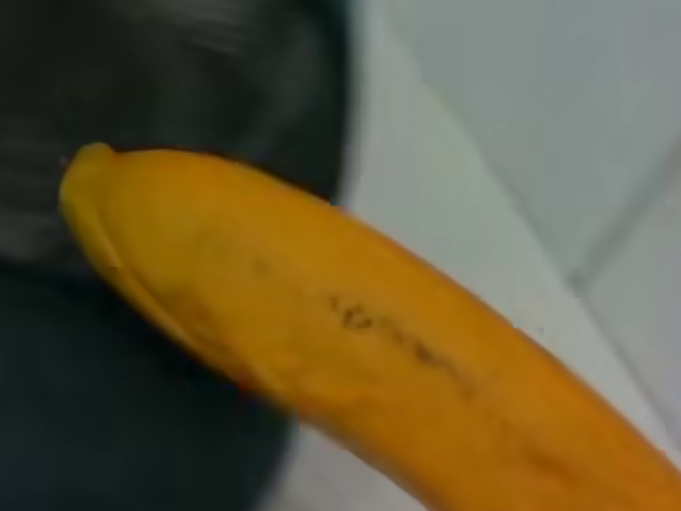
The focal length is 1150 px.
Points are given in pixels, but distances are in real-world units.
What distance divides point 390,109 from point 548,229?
101 millimetres

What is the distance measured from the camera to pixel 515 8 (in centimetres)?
46.3

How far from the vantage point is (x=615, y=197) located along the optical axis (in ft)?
1.45

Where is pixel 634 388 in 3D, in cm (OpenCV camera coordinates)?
(11.7, 5.3, 46.0)

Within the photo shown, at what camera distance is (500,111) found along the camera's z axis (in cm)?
48.6

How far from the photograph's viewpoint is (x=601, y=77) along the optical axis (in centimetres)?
43.3

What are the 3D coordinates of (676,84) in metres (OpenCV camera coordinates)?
(0.121, -0.061, 0.406)

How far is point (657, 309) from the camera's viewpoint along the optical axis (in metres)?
0.44

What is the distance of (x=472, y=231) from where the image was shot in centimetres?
50.1

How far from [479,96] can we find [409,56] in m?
0.06

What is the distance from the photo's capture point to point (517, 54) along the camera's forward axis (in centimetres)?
46.9

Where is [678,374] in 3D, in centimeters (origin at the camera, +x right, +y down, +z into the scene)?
(12.9, 4.6, 43.8)

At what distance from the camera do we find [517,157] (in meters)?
0.49

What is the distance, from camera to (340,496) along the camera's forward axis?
387 mm

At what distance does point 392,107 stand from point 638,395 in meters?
0.17
